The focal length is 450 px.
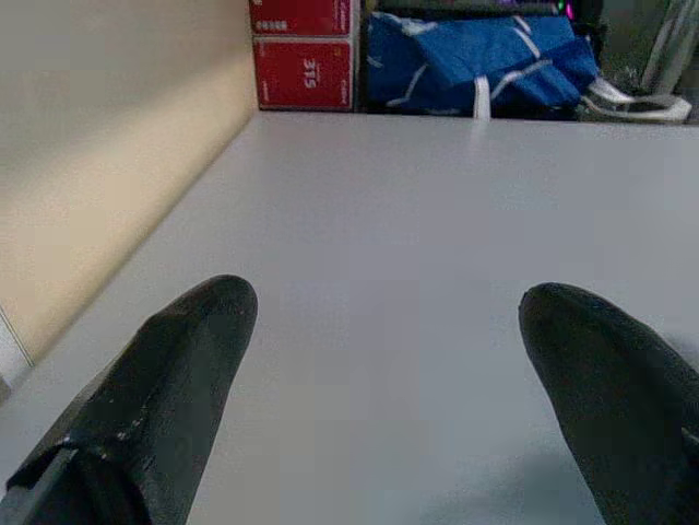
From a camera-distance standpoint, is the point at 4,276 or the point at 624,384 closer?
the point at 624,384

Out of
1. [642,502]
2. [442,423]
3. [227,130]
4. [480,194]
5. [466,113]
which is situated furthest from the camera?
[466,113]

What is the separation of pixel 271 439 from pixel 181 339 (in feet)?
0.482

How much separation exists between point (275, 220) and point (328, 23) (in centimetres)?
42.5

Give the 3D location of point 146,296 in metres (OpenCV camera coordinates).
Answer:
(-0.136, 0.023, 0.292)

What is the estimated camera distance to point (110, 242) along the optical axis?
325mm

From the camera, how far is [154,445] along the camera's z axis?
60 millimetres

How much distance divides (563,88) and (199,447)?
0.793 meters

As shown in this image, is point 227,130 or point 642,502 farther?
point 227,130

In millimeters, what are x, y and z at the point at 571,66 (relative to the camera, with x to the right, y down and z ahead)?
(354, -317, 717)

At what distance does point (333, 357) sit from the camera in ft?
0.803

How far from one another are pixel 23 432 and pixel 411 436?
0.177 metres

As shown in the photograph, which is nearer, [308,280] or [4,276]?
[4,276]

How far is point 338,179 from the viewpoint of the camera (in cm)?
46.7

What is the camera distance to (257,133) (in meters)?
0.593

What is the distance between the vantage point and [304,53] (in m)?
0.686

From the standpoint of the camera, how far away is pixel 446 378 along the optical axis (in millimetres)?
233

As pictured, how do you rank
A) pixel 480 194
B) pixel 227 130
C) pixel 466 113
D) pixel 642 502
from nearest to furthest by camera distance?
pixel 642 502, pixel 480 194, pixel 227 130, pixel 466 113

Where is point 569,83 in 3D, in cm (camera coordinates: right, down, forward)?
(34.9, -28.7, 71.4)

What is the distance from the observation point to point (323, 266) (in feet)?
1.072

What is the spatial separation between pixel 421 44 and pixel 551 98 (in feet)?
0.756

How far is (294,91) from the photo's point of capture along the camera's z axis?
28.16 inches

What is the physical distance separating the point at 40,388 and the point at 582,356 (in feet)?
0.821
